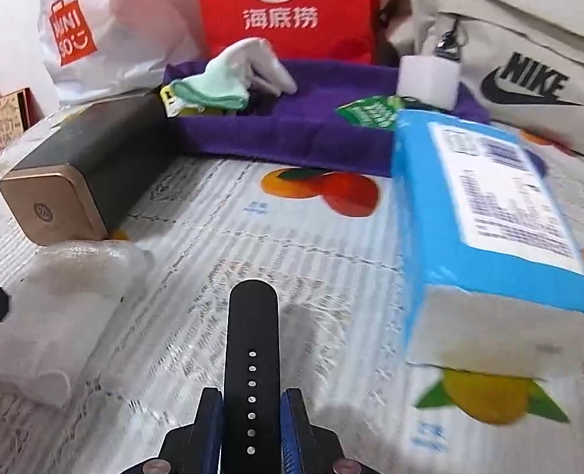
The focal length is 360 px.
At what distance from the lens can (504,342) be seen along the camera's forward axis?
0.126 meters

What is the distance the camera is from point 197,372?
14.7 cm

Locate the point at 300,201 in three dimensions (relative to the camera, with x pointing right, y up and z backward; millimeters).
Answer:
(6, 24, -243)

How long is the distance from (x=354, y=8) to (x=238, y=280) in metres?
0.376

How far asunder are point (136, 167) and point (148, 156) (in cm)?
1.7

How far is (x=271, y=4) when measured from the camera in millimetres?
397

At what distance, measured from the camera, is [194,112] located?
0.296 m

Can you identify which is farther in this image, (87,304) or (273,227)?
(273,227)

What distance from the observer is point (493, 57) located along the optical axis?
0.343 m

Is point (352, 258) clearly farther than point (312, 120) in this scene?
No

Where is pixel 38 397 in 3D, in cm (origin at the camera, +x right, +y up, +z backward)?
(-12.4, -7.4, -13.1)

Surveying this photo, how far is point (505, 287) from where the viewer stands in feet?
0.370

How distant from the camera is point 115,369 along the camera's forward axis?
147 mm

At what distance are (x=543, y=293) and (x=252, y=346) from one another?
11.5 centimetres

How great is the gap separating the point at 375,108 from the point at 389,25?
19.8 centimetres

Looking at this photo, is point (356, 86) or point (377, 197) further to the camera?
point (356, 86)

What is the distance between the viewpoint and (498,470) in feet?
0.356
